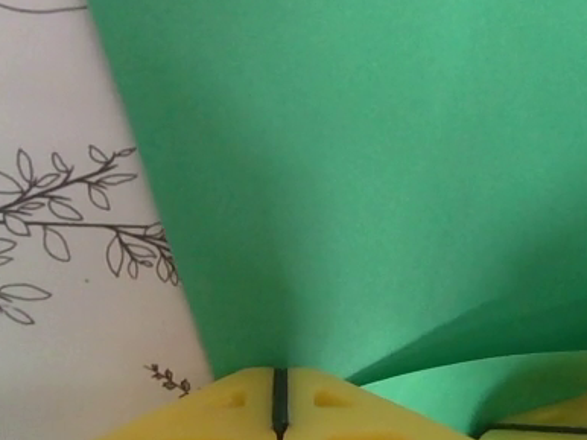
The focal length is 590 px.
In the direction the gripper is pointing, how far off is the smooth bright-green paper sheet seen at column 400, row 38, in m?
Close to 0.019 meters.
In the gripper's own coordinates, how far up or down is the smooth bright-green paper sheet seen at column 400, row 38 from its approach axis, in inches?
You'd move 2.1 inches up.
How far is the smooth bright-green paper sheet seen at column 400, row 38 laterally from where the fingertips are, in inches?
Approximately 0.7 inches right.
